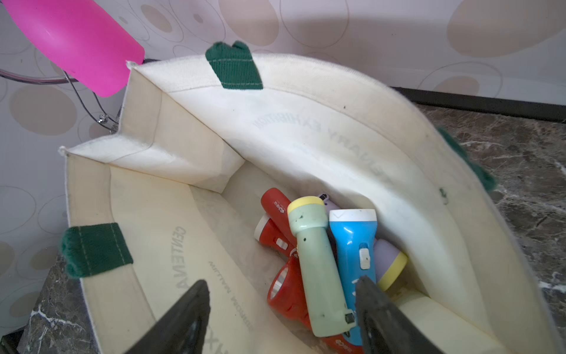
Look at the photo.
How far does the cream tote bag seen at [305, 70] lie from the point of view of this shot? (in cm) Leave out the unit.
Answer:
13.2
distance camera pixel [272, 276]
(in cm) Leave out the unit.
Answer:
27.6
Depth estimate for pixel [111, 228], please. (in cm) Leave out the unit.
Answer:
17.3
which is nearer, pixel [105, 170] or pixel [213, 247]
Answer:
pixel [105, 170]
Using depth, how far is pixel [105, 170] from the cream tote bag seen at [305, 70]? (in cm) Leave out the unit.
Answer:
19.9
Which has the lower depth value, pixel [231, 201] or pixel [287, 154]?
Answer:
pixel [287, 154]
For this image, determine the depth of pixel [480, 121]. (in cm) Leave out the unit.
Answer:
28.3
